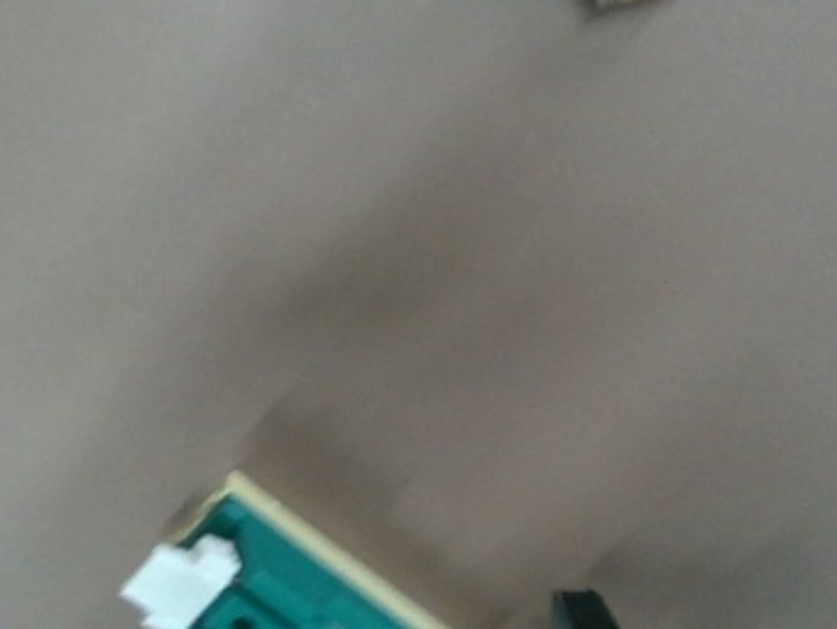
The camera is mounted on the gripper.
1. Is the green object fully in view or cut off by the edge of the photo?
It is cut off by the bottom edge of the photo.
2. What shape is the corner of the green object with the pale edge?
It is an angular corner, roughly a right angle.
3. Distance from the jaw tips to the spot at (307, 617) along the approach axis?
Approx. 6.0 inches
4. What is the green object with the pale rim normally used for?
I can't tell what it is normally used for, because only one corner of it is in view.
